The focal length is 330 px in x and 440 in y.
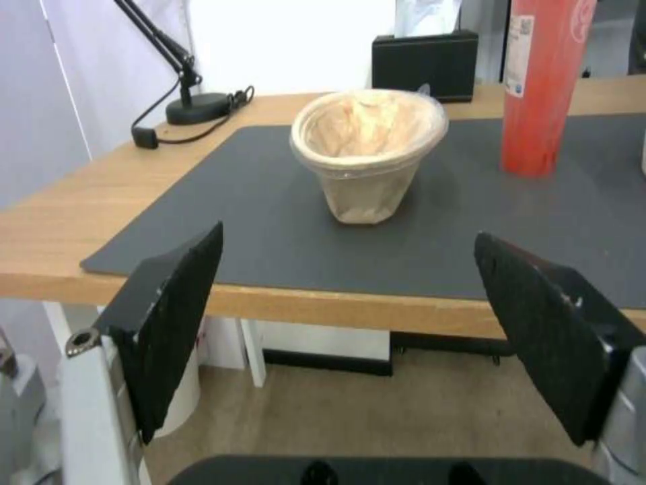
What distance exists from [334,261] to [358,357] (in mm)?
905

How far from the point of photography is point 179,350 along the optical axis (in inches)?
3.72

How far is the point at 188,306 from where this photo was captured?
99mm

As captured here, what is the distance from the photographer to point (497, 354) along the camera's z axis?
3.690 feet

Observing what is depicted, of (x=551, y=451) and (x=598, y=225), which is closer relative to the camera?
(x=598, y=225)

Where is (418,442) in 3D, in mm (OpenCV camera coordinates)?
(273, 425, 930)

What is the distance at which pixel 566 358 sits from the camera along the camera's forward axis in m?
0.083

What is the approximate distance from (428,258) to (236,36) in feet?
2.546

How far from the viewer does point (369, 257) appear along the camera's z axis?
10.82 inches

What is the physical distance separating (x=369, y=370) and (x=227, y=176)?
844 millimetres

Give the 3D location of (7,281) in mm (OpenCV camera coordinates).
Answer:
(-300, 27, 307)

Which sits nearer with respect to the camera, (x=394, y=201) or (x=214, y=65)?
(x=394, y=201)

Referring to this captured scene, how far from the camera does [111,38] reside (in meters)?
0.886

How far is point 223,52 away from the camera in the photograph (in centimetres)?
86.7

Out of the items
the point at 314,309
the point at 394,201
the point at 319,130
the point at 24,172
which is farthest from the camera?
the point at 24,172

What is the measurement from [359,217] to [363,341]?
2.790 ft

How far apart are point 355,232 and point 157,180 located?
0.293m

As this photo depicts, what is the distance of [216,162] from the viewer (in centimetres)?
47.5

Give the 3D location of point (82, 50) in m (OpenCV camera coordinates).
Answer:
(-0.679, -0.408, 0.914)

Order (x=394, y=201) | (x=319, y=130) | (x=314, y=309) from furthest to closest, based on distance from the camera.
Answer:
(x=319, y=130), (x=394, y=201), (x=314, y=309)

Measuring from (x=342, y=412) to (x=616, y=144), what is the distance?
0.842 m

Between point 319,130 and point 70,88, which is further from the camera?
point 70,88

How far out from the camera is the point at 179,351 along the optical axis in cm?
9.4
